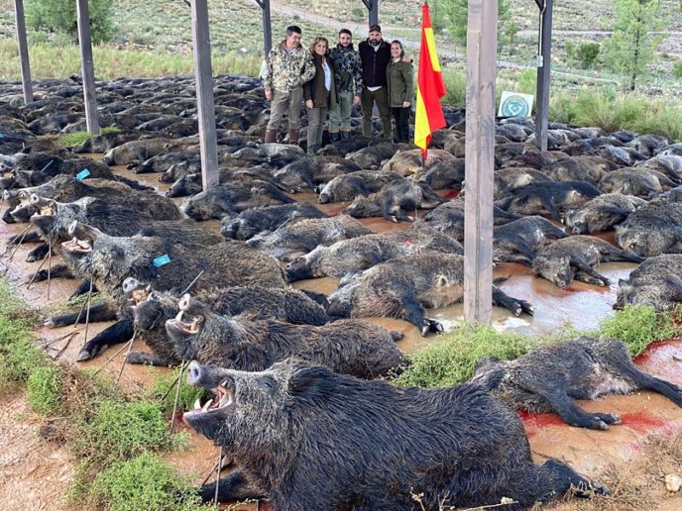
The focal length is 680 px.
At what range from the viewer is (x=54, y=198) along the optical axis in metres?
7.43

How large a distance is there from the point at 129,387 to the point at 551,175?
7397 millimetres

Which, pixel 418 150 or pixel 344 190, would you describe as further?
pixel 418 150

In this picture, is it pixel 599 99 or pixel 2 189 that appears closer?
pixel 2 189

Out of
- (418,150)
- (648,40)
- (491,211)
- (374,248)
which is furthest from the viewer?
(648,40)

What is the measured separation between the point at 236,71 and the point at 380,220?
22.9 m

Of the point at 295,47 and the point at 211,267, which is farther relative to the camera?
the point at 295,47

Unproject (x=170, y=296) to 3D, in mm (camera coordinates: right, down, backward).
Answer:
(-1040, 254, -4275)

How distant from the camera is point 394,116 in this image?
13.0m

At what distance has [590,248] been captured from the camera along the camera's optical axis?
648 centimetres

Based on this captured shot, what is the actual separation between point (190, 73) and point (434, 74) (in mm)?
26524

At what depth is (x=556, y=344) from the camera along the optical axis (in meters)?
4.15

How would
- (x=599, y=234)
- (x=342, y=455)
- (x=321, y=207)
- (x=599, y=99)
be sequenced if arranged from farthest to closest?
(x=599, y=99)
(x=321, y=207)
(x=599, y=234)
(x=342, y=455)

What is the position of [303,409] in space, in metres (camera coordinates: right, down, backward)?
(-0.16, 0.68, -3.01)

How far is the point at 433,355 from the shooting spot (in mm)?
4185

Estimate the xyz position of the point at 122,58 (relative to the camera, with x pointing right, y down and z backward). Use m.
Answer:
(-9.93, -8.98, -32.01)

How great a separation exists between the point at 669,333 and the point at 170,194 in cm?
707

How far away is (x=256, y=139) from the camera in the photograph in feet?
43.8

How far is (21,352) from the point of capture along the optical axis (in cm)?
460

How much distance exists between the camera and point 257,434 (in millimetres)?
2856

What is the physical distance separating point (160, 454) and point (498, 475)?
1.74 m

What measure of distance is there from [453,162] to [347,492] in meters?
7.83

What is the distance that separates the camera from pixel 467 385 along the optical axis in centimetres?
333
